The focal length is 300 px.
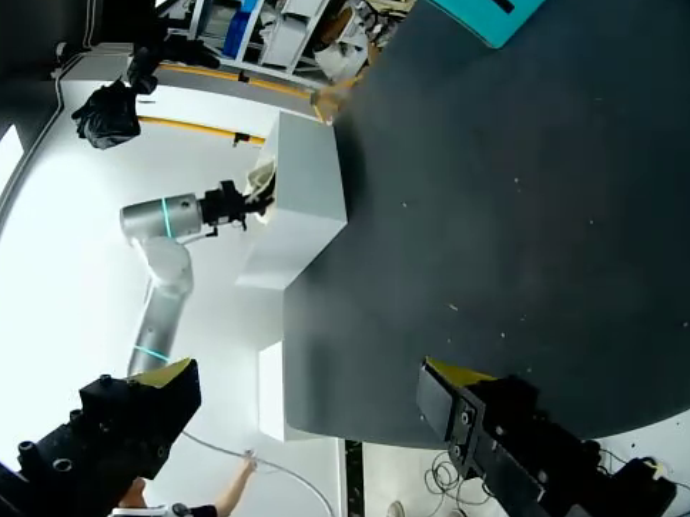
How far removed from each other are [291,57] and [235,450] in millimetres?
2716

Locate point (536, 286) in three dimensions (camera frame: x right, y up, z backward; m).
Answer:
(0.170, -0.024, -0.226)

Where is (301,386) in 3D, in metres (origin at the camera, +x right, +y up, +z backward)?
(-0.094, -0.293, -0.641)

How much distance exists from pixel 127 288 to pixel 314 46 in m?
2.406

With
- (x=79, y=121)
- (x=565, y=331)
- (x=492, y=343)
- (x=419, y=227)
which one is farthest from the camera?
(x=79, y=121)

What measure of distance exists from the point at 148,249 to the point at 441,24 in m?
0.685

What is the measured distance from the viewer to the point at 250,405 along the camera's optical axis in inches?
56.31

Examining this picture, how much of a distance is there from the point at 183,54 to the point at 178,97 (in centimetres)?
35.2

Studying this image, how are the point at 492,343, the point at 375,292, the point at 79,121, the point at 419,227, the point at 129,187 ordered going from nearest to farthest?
1. the point at 492,343
2. the point at 419,227
3. the point at 375,292
4. the point at 79,121
5. the point at 129,187

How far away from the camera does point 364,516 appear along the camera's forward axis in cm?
136.1

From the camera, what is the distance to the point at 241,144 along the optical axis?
1.952 m

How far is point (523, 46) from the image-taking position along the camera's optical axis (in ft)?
0.750

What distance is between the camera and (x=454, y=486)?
951mm

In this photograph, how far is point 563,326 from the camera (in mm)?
195

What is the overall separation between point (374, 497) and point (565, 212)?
1834 mm

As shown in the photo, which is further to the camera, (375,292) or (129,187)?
(129,187)

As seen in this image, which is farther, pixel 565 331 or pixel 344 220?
pixel 344 220

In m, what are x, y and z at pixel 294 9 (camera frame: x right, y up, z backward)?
(-0.291, 1.745, -1.548)

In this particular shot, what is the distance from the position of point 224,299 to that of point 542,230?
1.608 m

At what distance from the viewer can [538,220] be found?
0.760ft

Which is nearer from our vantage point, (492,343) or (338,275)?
(492,343)

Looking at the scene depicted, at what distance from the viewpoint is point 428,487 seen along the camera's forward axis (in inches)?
41.81

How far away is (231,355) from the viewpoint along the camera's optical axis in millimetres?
1486
